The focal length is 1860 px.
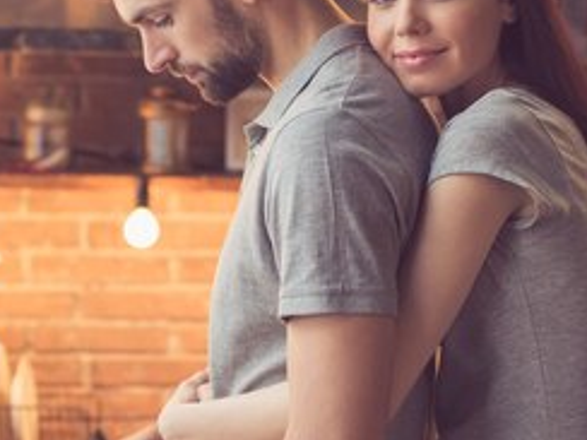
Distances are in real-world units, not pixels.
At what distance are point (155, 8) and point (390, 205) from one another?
369 millimetres

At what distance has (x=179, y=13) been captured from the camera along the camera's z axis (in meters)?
2.04

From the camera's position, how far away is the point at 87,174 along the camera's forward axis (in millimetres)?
3584

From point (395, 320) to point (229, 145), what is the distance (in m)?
1.78

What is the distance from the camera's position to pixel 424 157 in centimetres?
198

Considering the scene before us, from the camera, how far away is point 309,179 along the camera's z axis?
1.85 meters

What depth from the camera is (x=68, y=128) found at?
145 inches

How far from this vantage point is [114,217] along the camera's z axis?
383 cm

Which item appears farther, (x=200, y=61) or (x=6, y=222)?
(x=6, y=222)

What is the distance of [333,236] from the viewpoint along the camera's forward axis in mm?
1831

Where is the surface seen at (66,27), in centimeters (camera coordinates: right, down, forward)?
(-41, -35, 341)

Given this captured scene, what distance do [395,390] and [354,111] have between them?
287 mm

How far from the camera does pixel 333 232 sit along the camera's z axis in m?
1.83

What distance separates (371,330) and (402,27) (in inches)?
16.0

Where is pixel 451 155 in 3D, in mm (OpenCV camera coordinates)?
(161, -66, 1907)

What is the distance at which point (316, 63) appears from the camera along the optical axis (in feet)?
6.52

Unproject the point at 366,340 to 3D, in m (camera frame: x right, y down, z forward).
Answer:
(0.07, 0.12, 1.82)

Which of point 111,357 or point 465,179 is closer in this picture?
point 465,179

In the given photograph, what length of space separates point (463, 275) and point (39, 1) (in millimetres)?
1731

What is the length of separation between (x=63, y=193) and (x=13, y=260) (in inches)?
6.9

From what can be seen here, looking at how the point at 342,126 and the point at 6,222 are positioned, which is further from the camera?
the point at 6,222
